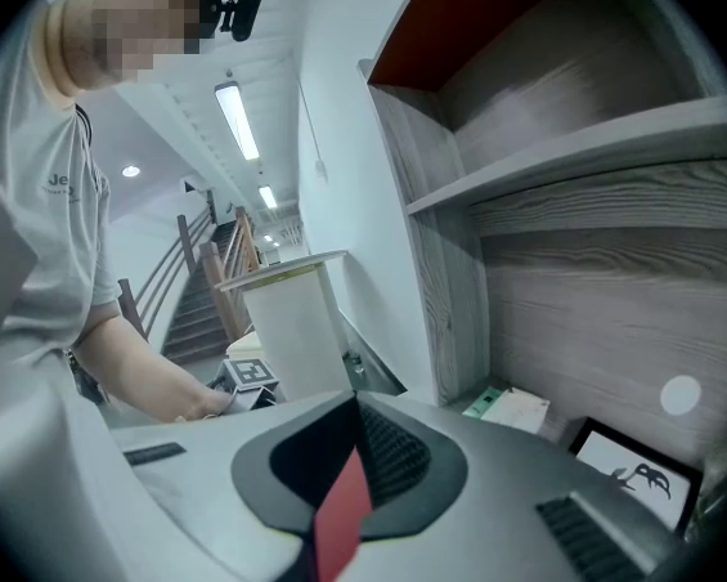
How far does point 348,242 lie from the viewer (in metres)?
1.095

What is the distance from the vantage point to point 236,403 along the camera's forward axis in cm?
18.5

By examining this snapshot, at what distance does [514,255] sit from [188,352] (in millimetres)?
3294

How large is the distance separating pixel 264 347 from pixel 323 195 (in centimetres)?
113.8

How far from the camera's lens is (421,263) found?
0.257 metres

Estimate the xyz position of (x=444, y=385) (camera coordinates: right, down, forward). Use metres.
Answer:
(0.140, 0.162, 0.300)

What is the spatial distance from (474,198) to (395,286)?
464 mm

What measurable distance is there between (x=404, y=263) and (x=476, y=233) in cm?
29.0

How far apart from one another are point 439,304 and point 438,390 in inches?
6.12

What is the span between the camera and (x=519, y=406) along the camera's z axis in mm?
211

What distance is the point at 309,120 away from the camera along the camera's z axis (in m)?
1.065

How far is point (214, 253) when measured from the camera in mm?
1744

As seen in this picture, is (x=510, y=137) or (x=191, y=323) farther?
(x=191, y=323)

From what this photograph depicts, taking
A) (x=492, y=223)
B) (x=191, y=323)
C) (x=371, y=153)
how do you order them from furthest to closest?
(x=191, y=323)
(x=371, y=153)
(x=492, y=223)

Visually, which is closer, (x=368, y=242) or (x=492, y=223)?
(x=492, y=223)

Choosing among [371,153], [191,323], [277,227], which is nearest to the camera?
[371,153]

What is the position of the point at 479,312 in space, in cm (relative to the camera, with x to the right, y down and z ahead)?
(19.2, 3.5, 29.3)

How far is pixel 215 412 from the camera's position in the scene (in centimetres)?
17.9

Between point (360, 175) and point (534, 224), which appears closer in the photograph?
point (534, 224)

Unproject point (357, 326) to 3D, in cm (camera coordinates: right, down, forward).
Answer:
(-5.2, 28.9, 156.0)

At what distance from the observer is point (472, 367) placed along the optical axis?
31.1cm

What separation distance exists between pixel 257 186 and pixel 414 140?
13.463 feet

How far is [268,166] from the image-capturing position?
8.848ft
